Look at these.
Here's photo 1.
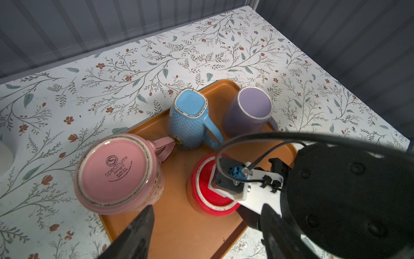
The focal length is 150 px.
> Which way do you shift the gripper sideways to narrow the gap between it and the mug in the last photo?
left
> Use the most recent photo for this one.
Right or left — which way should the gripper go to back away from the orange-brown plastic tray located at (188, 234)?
right
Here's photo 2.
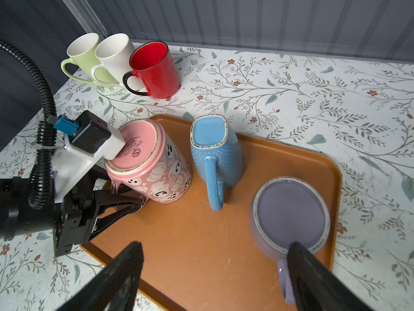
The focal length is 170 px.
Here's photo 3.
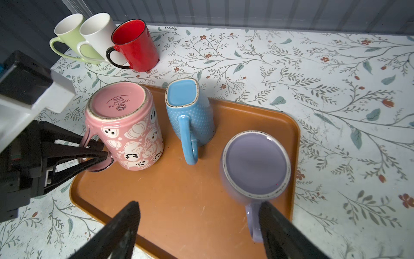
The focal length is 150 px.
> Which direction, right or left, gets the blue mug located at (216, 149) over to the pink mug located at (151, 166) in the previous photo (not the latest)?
left
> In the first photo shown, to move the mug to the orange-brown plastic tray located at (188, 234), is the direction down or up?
down
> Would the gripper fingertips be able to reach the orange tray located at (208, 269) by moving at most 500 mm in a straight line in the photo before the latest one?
Yes
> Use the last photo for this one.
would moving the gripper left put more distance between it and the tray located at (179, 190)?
No
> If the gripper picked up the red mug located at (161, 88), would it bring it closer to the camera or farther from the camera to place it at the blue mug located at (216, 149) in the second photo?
closer
